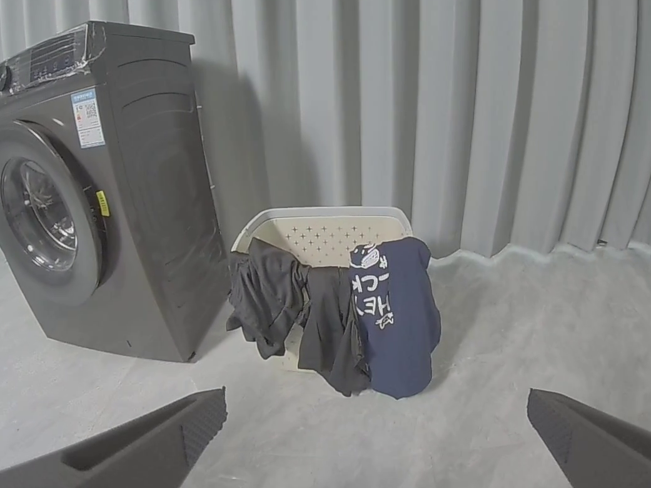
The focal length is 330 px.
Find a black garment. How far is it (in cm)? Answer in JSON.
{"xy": [332, 338], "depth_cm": 63.5}
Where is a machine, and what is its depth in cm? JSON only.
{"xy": [82, 132], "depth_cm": 49.3}
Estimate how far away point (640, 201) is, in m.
1.126
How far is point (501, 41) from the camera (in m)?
0.915
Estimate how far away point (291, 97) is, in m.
1.022
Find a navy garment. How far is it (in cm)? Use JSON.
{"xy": [390, 282], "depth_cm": 59.8}
